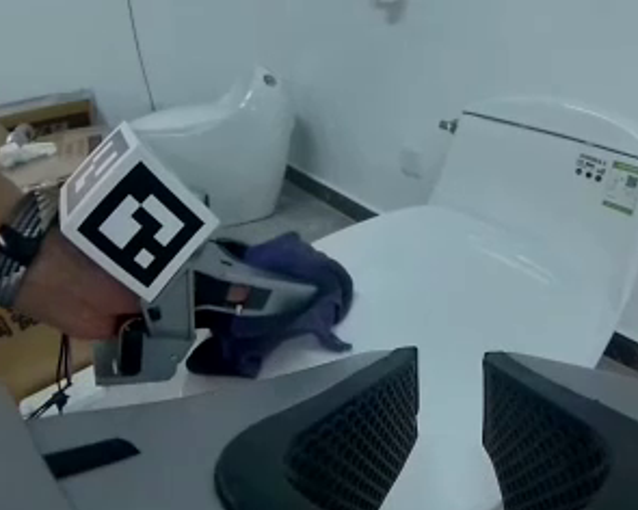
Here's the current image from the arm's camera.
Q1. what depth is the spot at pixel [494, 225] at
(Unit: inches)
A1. 19.6 inches.

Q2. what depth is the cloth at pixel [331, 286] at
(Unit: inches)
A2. 12.4 inches.

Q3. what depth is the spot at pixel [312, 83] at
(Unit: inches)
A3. 53.4 inches.

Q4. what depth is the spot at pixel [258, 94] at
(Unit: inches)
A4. 46.0 inches.

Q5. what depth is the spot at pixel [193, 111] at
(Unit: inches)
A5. 49.0 inches.

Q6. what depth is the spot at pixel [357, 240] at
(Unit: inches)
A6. 17.5 inches.

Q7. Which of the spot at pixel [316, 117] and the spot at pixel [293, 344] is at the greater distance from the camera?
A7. The spot at pixel [316, 117].

